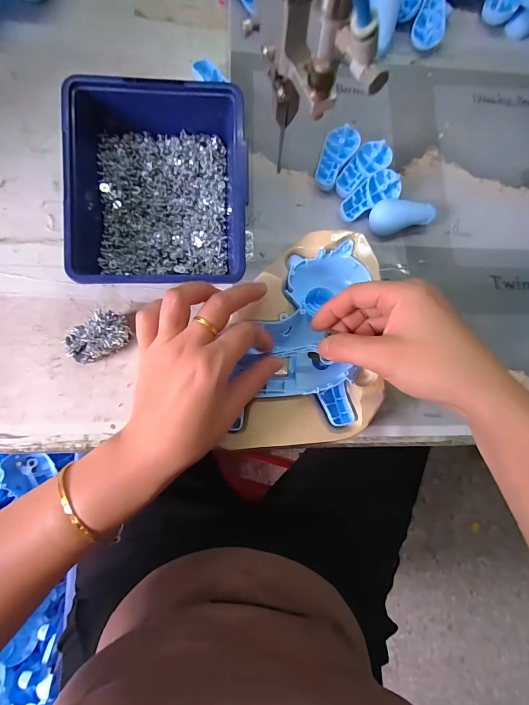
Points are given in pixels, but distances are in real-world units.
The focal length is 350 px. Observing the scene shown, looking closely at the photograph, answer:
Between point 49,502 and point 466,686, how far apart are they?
4.175ft

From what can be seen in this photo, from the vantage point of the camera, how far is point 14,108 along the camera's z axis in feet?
1.12

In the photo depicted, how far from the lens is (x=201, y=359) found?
22.4 cm

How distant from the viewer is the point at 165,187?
0.33 m

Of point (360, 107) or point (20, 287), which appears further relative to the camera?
point (360, 107)

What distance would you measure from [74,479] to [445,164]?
460 millimetres

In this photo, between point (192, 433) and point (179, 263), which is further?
point (179, 263)

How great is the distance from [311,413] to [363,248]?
0.497 ft

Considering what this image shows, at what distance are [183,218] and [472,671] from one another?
136.8 centimetres

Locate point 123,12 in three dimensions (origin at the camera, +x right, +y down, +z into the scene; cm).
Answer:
(-15.2, -36.6, 37.7)

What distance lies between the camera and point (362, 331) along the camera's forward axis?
0.28 m

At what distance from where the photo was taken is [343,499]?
488 millimetres

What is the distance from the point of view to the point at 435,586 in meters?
0.99

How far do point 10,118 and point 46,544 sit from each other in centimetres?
38.1

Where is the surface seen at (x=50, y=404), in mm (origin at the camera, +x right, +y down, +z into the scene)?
(-192, 47, 314)

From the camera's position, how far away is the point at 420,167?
0.38 meters

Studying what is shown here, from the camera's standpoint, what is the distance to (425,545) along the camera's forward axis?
100.5 centimetres

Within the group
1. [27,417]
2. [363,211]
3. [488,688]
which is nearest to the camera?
[27,417]

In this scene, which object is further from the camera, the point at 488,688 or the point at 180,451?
the point at 488,688

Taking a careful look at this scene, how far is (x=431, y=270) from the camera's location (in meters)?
0.36

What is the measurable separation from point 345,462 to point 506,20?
57.0 centimetres

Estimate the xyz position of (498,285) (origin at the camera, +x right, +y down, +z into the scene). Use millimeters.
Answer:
(245, -70, 366)

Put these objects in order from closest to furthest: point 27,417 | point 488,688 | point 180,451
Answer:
1. point 180,451
2. point 27,417
3. point 488,688
